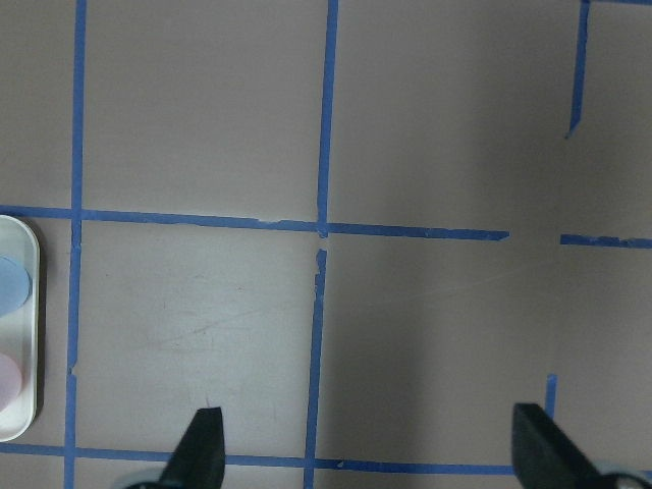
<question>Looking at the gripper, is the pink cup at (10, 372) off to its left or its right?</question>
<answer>Left</answer>
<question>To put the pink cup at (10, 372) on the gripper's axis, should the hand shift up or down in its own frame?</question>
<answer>Down</answer>
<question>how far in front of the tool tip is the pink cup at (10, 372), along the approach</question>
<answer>Around 11.1 inches</answer>
